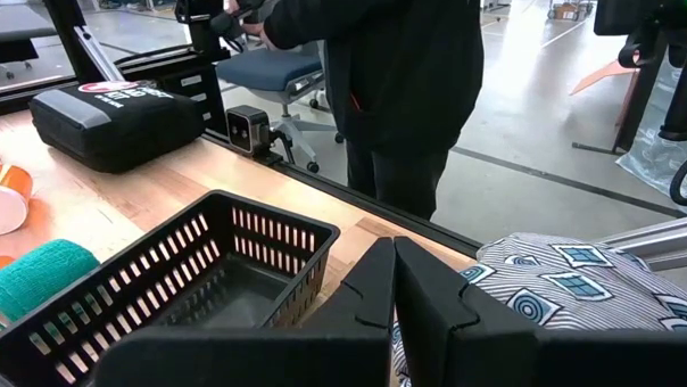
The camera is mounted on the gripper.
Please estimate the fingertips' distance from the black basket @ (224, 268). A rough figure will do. Close to 208 millimeters.
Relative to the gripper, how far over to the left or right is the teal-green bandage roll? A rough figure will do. Should be 209 millimeters to the left.
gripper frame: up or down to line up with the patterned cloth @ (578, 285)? It's down.
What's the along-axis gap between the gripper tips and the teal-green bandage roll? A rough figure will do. Roughly 92 millimeters.
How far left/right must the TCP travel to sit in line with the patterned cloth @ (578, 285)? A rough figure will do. It comes to 94 millimeters to the right.
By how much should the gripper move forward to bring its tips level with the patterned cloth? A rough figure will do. Close to 52 millimeters.
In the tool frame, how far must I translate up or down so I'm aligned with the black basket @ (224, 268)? Go 98 millimeters down.
